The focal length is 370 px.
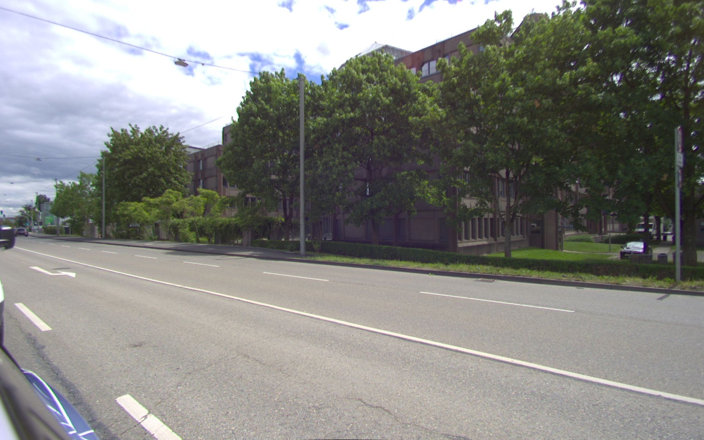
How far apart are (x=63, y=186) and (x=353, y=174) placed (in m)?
58.7

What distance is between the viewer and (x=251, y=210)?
2569 centimetres

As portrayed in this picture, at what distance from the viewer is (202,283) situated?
9.80 metres

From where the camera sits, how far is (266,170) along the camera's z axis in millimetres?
24300

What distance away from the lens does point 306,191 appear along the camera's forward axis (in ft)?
72.6

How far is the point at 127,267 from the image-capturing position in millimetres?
14707

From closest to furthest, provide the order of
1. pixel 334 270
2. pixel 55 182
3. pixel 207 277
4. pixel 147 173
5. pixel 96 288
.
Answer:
pixel 96 288
pixel 207 277
pixel 334 270
pixel 147 173
pixel 55 182

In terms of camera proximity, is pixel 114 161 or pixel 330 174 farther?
pixel 114 161

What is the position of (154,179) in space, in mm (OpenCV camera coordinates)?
(-24161, -4760, 46071)

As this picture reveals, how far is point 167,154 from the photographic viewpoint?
48.4 metres

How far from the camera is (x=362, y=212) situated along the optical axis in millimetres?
19493

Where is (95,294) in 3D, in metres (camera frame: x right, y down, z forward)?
(-5.76, 1.68, 8.37)

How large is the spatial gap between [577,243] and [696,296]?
1567 inches

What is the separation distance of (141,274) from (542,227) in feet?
122

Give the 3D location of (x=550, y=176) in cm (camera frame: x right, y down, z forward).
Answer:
(849, -170, 1526)

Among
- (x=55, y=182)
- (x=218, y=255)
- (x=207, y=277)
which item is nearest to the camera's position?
(x=207, y=277)

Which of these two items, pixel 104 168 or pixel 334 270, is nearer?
pixel 334 270

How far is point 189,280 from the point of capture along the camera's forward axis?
1060 centimetres

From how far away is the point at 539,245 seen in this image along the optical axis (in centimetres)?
3772

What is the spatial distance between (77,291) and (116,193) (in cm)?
4319

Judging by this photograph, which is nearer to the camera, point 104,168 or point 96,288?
point 96,288

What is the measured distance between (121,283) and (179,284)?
1670 millimetres

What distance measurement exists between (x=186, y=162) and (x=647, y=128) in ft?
164
